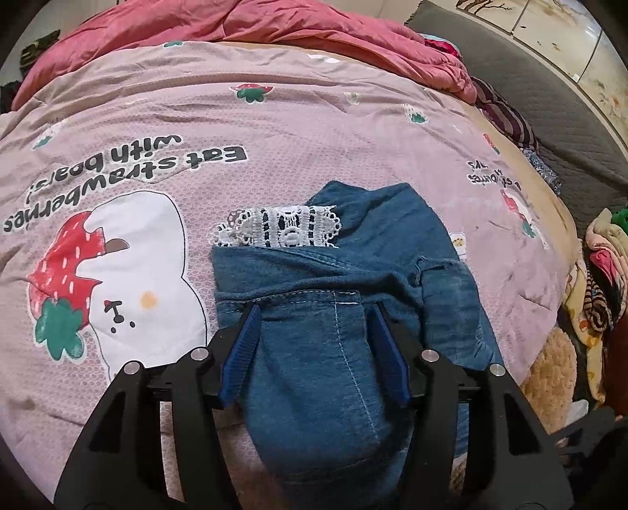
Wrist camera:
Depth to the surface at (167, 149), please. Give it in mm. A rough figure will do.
175

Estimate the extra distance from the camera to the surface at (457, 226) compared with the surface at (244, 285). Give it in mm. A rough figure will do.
121

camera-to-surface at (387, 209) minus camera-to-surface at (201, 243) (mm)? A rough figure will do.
38

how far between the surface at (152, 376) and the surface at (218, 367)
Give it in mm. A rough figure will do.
27

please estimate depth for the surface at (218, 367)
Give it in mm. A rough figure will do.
71

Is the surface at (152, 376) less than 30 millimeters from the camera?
no

